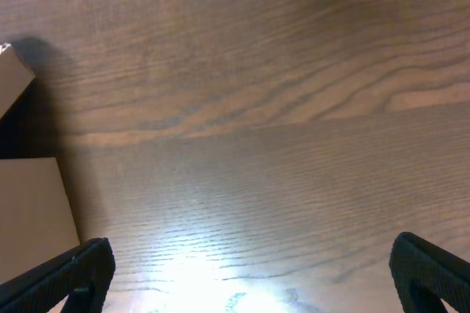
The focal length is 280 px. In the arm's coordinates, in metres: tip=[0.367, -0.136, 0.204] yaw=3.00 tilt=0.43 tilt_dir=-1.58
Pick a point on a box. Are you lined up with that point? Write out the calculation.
Box: pixel (22, 218)
Going straight down, the gripper lands at: (262, 185)
Offset right in the image ≈ -0.229 m
Offset up in the image ≈ -0.028 m
Image right, in the arm's axes = (cos(yaw), sin(yaw)) = (cos(3.00), sin(3.00)) = (-0.990, 0.141)
Image up, in the arm's axes = (-sin(yaw), cos(yaw)) = (-0.141, -0.990)
Move = offset right · image right + offset up · image up = -0.229 · (-0.990, 0.141) + (-0.028) · (-0.141, -0.990) = (0.231, -0.005) m
Target = tip + move = (0.367, -0.136) + (0.231, -0.005) = (0.598, -0.141) m
Length of the move = √(0.231² + (-0.005)²) = 0.231 m
Lined up (within 0.02 m)? 0.231 ≥ 0.02, so no
